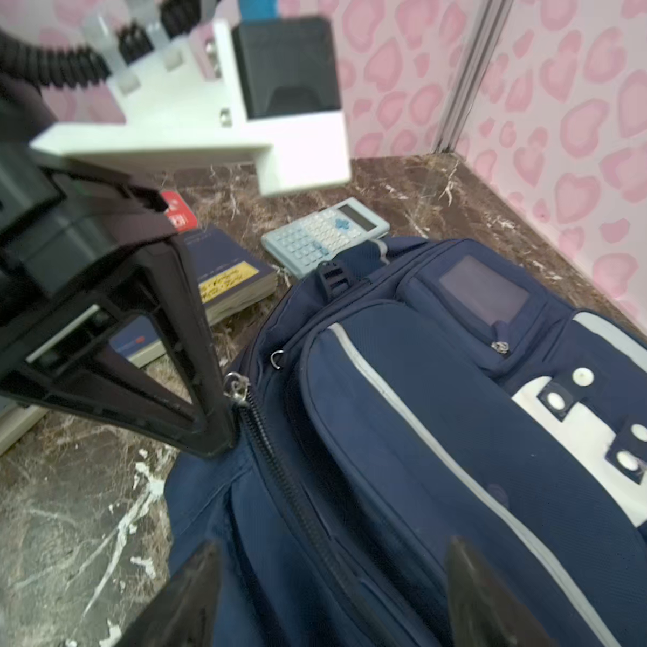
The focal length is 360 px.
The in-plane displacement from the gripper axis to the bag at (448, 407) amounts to 82 mm to the right and 70 mm down.
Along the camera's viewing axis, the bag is 246 mm out.
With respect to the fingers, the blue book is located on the left.
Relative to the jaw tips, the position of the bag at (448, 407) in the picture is higher.
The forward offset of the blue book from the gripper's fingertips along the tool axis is 304 mm.
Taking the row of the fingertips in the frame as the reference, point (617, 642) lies below it.
